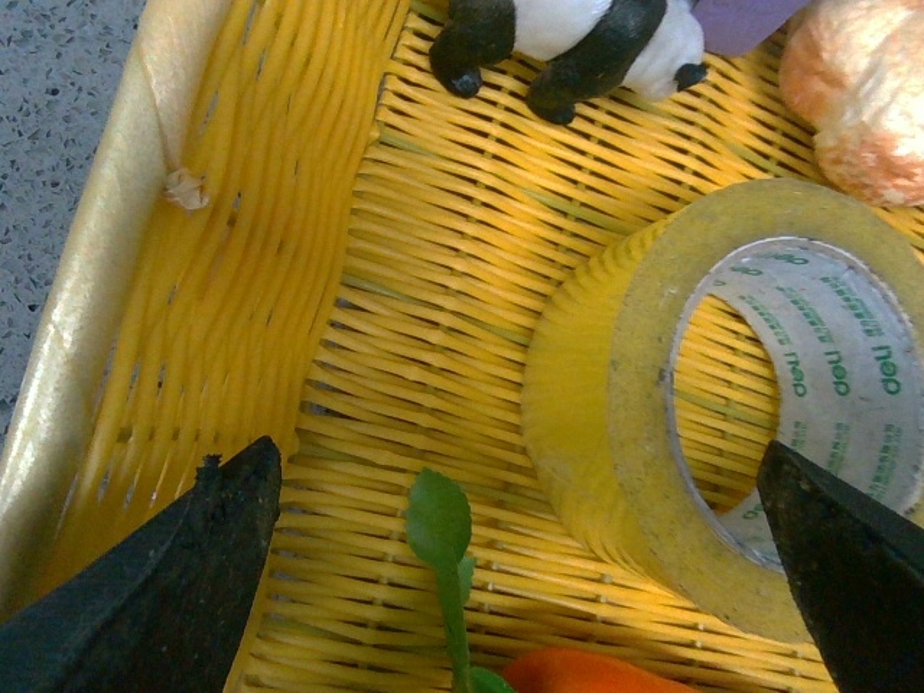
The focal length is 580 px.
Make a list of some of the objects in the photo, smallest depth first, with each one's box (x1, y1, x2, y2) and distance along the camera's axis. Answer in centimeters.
yellow wicker basket: [0, 0, 834, 693]; 12.6 cm
panda figurine: [430, 0, 706, 124]; 14.9 cm
clear tape roll: [523, 179, 924, 641]; 17.2 cm

